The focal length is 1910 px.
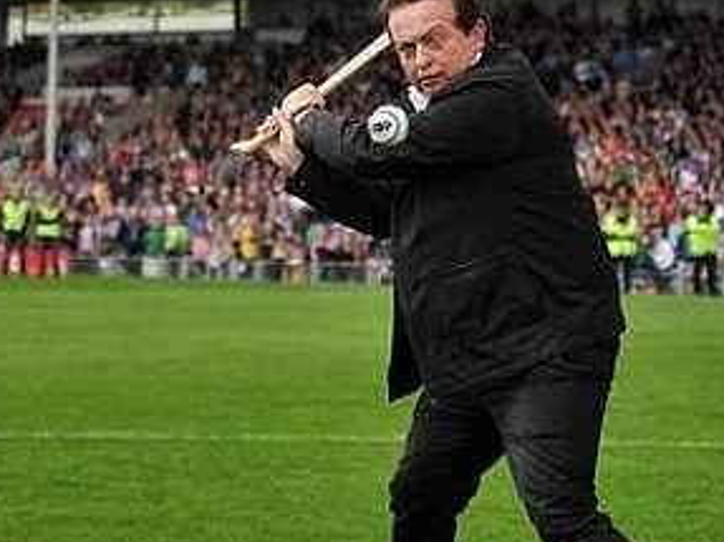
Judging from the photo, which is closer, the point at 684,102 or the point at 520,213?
the point at 520,213

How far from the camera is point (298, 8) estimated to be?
58.1 metres

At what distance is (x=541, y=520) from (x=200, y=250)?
37.2 metres

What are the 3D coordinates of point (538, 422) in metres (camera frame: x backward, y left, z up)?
(-5.16, -0.48, -0.41)

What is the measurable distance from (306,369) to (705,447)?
19.8ft

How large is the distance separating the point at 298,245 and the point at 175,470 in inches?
1213

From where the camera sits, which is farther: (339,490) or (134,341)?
(134,341)

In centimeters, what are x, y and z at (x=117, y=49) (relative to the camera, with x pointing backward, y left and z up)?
(-5822, 732, 668)

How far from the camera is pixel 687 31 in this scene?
50.4 m

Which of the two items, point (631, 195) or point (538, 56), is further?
point (538, 56)

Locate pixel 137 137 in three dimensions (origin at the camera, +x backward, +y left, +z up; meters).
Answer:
(-51.83, 5.98, 3.58)

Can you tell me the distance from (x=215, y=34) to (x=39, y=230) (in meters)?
16.0

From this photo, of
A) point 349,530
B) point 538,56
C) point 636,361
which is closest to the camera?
point 349,530

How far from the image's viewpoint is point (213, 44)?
186ft

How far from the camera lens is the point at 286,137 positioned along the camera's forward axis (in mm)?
5422

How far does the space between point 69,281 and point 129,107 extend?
1846 cm

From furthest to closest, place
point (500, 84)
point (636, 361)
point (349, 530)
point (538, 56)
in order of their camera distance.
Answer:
point (538, 56) > point (636, 361) > point (349, 530) > point (500, 84)

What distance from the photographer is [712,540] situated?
8046 mm

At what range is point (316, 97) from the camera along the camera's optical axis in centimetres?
562

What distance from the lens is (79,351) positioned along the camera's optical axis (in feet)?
59.8

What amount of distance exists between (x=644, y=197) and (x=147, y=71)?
20.7m

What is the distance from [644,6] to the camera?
53.5 m

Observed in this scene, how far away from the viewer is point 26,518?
8630 mm
